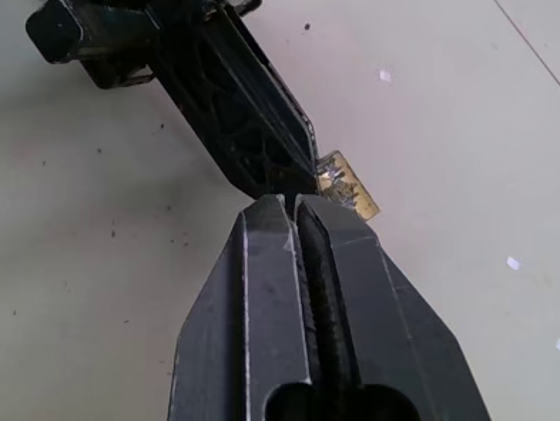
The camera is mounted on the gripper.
depth order the spot at [52, 17] vs the spot at [335, 291] - farther = The spot at [52, 17].
viewer distance to the spot at [218, 273] = 74 mm.
depth diff the spot at [309, 173] - the spot at [81, 13] = 39 mm.
Euclidean distance the spot at [361, 260] to the spot at [309, 173] = 79 mm.
the spot at [218, 273] → the spot at [81, 13] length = 72 mm.
the spot at [96, 137] distance to camera = 174 mm.
the spot at [361, 260] depth estimate = 75 mm.
